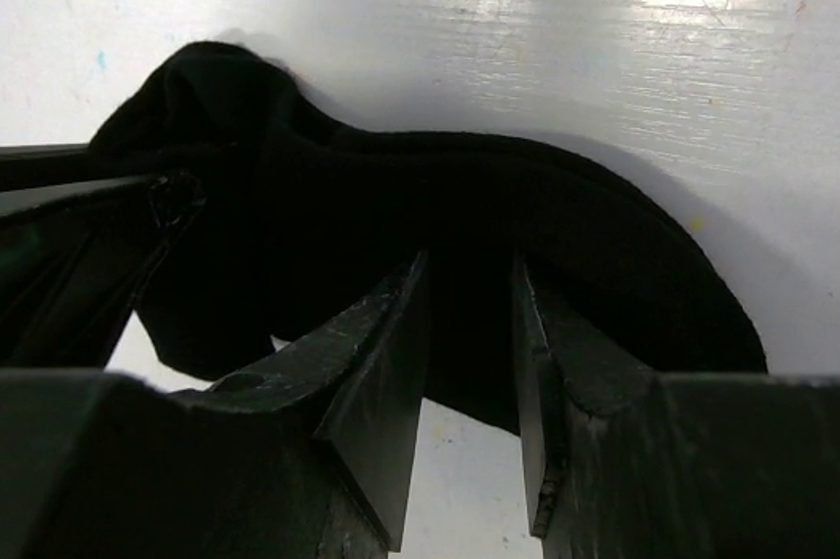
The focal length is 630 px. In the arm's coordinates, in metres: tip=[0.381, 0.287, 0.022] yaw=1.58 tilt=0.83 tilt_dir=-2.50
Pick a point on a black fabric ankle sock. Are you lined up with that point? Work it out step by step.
Black fabric ankle sock: pixel (318, 203)
Where the gripper would land if lowered straight down: (481, 264)
Gap right in the image ~ -0.049 m
Gap up in the image ~ 0.009 m
Image right, in the arm's axes = (cos(yaw), sin(yaw)) = (cos(1.58), sin(1.58)) = (-0.009, 1.000)
Image up, in the arm's axes = (-sin(yaw), cos(yaw)) = (-1.000, -0.009)
Move = gap right * image right + gap up * image up = -0.049 * (-0.009, 1.000) + 0.009 * (-1.000, -0.009) = (-0.009, -0.049) m
New position = tip + move = (0.381, 0.287) + (-0.009, -0.049) = (0.372, 0.238) m
Length of the move = sqrt((-0.009)**2 + (-0.049)**2) = 0.050 m
Lined up (within 0.02 m)? 0.050 >= 0.02, so no
